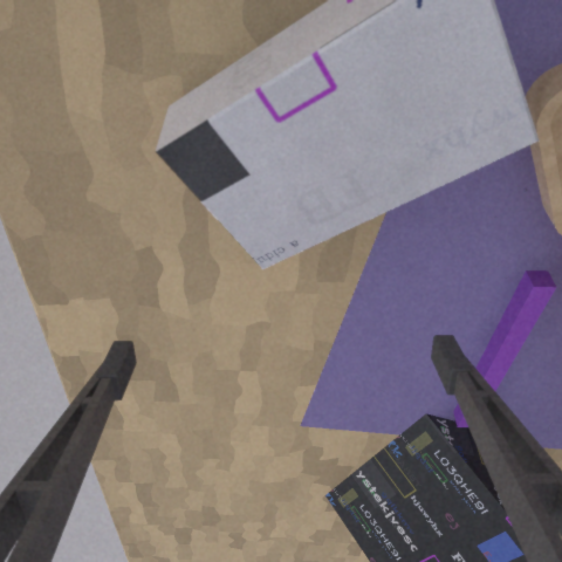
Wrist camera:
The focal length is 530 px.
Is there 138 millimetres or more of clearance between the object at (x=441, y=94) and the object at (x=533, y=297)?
No
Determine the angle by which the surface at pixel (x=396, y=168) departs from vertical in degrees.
90
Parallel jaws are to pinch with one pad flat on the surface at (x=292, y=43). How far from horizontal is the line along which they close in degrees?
0
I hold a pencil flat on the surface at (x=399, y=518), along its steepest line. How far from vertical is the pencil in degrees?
38
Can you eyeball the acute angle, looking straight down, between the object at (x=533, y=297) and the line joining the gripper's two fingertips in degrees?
87
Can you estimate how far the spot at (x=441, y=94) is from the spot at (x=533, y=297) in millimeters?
110
